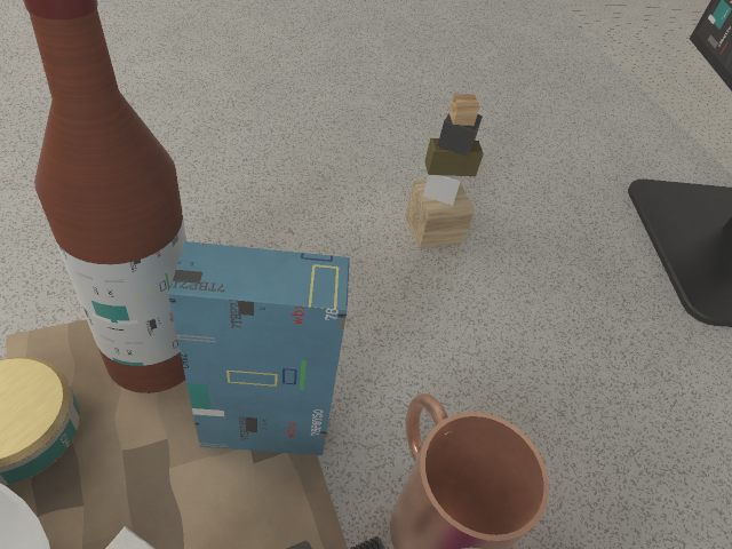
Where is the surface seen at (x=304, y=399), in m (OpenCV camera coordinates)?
(-0.039, 0.080, 0.367)

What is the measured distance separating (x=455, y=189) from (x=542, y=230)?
0.141 m

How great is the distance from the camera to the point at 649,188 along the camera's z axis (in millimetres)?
695

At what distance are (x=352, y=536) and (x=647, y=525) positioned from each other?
22.3cm

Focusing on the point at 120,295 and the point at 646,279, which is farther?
the point at 646,279

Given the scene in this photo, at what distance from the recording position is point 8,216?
1.797 ft

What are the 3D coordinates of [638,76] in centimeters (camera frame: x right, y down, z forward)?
(109.5, -79.7, 229.7)

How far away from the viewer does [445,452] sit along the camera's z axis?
0.386 meters

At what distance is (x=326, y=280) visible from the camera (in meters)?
0.307

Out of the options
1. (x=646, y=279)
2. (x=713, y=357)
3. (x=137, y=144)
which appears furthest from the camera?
(x=646, y=279)

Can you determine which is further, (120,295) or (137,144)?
(120,295)

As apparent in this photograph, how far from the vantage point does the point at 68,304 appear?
49.1cm

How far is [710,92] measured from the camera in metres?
2.285

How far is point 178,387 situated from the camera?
45.2cm

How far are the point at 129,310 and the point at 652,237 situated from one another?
55.0cm

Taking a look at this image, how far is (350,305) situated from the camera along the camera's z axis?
1.737 feet

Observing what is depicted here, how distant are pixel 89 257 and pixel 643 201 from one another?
0.602 meters
